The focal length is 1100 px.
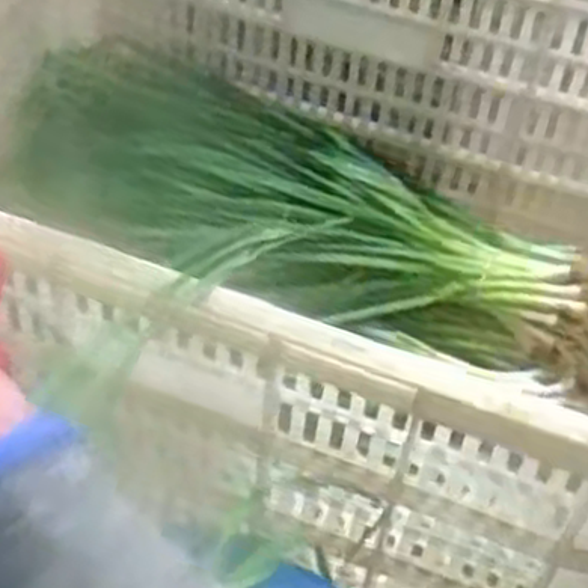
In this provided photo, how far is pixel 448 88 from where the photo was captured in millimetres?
969

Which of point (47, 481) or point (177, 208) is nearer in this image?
point (47, 481)

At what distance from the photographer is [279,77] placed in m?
1.028

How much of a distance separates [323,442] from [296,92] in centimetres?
45.1

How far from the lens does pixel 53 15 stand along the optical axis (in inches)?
40.34

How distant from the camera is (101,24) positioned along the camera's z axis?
1.028 meters

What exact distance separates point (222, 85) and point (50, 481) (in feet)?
2.480

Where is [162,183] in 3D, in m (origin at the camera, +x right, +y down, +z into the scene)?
(-0.119, -0.100, 0.985)

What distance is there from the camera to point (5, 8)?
101.8 centimetres

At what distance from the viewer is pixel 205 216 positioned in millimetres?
958

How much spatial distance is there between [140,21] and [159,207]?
0.187m

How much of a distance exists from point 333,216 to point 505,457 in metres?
0.347

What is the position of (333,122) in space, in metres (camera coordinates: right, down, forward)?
(0.039, -0.165, 1.054)

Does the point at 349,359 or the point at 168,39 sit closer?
the point at 349,359

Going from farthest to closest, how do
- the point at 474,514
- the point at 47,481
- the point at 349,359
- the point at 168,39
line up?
the point at 168,39 → the point at 474,514 → the point at 349,359 → the point at 47,481

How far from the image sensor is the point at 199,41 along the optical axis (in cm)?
102.8

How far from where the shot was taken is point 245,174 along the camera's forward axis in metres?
0.958

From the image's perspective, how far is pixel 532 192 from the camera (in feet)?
3.363

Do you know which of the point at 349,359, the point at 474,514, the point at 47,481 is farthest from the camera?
the point at 474,514

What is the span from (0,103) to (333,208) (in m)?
0.352

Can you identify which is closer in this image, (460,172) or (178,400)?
(178,400)

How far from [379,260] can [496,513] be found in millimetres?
304

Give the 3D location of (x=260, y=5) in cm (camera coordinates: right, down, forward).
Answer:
(-3.0, -26.0, 97.4)
